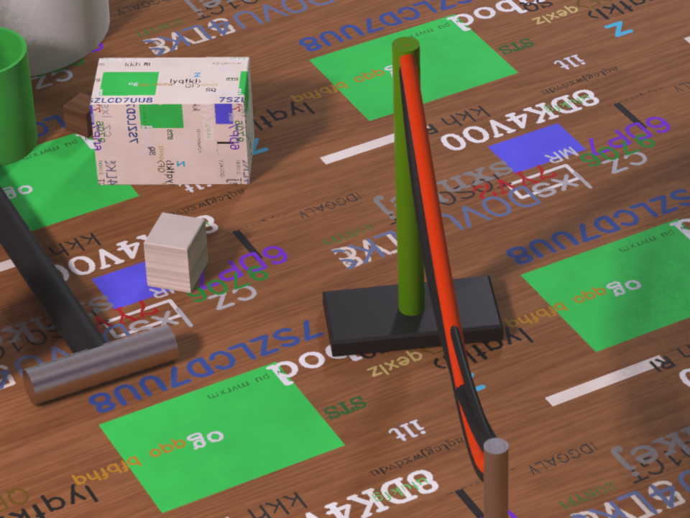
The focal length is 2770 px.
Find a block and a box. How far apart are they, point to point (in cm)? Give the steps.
Block: pixel (78, 115), depth ≈ 223.9 cm
Box: pixel (172, 121), depth ≈ 215.4 cm
Offset across the image ≈ 8.2 cm
Depth offset = 223.9 − 215.4 = 8.5 cm
Total distance = √(offset across the image² + depth offset²) = √(8.2² + 8.5²) = 11.8 cm
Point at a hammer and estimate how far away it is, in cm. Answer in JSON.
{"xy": [74, 324], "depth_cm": 201.1}
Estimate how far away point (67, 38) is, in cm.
232.0
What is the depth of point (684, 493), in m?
1.881
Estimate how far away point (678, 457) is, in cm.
191.1
